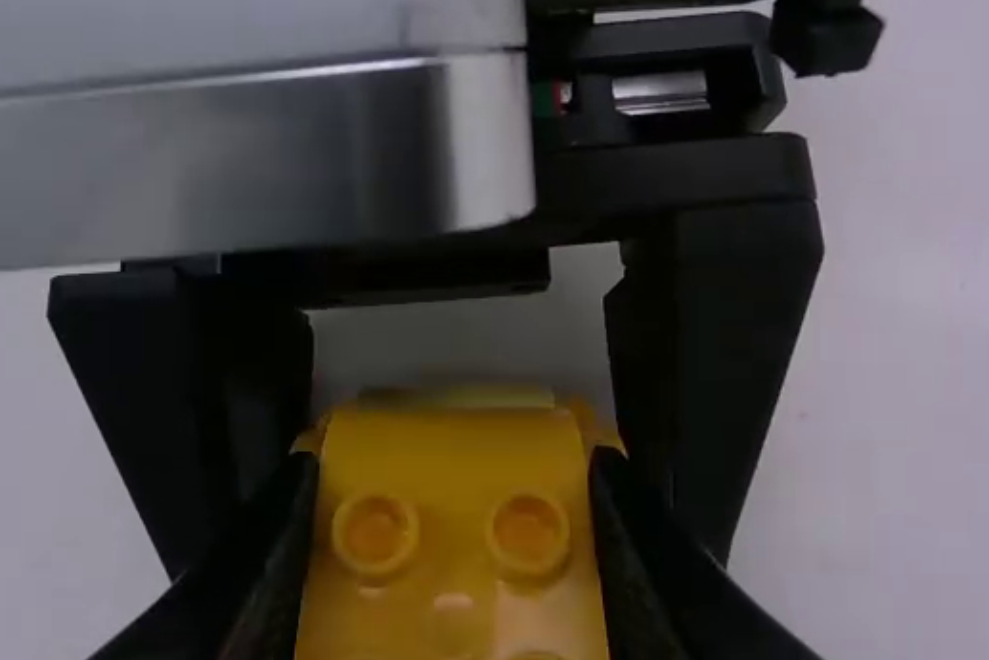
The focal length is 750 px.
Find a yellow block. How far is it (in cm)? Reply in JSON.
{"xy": [452, 563], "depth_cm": 8.2}
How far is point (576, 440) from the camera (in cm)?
9.3
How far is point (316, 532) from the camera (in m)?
0.086
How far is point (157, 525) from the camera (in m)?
0.107
